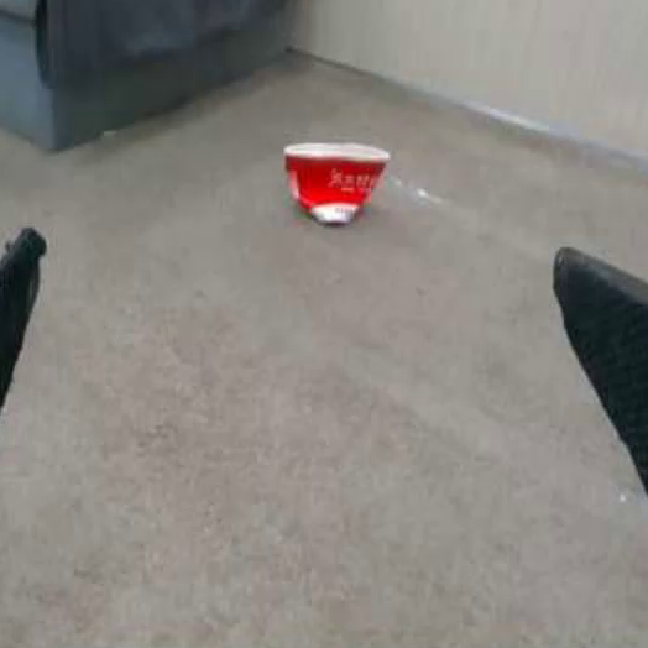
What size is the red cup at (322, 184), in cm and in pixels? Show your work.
True size ≈ 13.1 cm
Edge pixels: (289, 184), (376, 184)
Apparent size = 376 − 289 = 87 px
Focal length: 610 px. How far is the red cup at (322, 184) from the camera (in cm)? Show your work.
Depth = focal length × true size / apparent size = 610 × 13.1 / 87 = 91.9 cm
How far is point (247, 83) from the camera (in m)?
1.35
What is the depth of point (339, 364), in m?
0.67
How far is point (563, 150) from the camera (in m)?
1.20
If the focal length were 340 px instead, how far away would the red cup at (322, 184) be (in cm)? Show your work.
Depth = focal length × true size / apparent size = 340 × 13.1 / 87 = 51.2 cm
